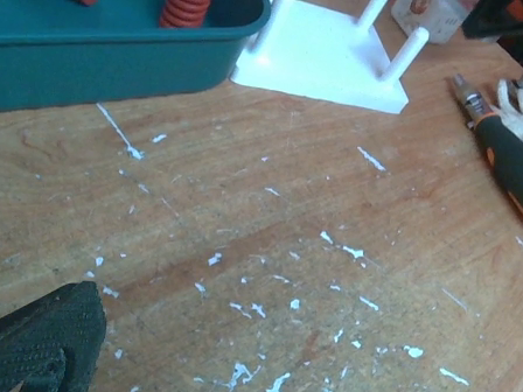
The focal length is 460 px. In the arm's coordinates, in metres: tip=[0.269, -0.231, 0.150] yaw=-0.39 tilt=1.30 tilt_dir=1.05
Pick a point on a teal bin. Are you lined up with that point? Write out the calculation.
Teal bin: pixel (19, 44)
Where the gripper would land if lowered vertically: below the image
Error right in the image ≈ -0.118 m
Error up in the image ≈ 0.133 m
Image right, in the arm's axes = (cos(yaw), sin(yaw)) = (cos(-0.39), sin(-0.39)) = (0.925, -0.380)
Image up, in the arm's axes = (-sin(yaw), cos(yaw)) = (0.380, 0.925)
Move = error right × image right + error up × image up = -0.118 × (0.925, -0.380) + 0.133 × (0.380, 0.925) = (-0.059, 0.168) m
Goal = tip + move = (0.269, -0.231) + (-0.059, 0.168) = (0.210, -0.063) m
Distance to move = √((-0.059)² + 0.168²) = 0.178 m
Lined up (within 0.02 m)? 0.178 ≥ 0.02, so no
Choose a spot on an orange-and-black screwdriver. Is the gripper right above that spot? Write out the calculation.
Orange-and-black screwdriver: pixel (522, 173)
Where the gripper would land if lowered vertically: below the image
Error right in the image ≈ 0.235 m
Error up in the image ≈ 0.218 m
Image right, in the arm's axes = (cos(yaw), sin(yaw)) = (cos(-0.39), sin(-0.39)) = (0.925, -0.380)
Image up, in the arm's axes = (-sin(yaw), cos(yaw)) = (0.380, 0.925)
Move = error right × image right + error up × image up = 0.235 × (0.925, -0.380) + 0.218 × (0.380, 0.925) = (0.300, 0.112) m
Goal = tip + move = (0.269, -0.231) + (0.300, 0.112) = (0.569, -0.119) m
Distance to move = √(0.300² + 0.112²) = 0.320 m
Lined up (within 0.02 m)? 0.320 ≥ 0.02, so no
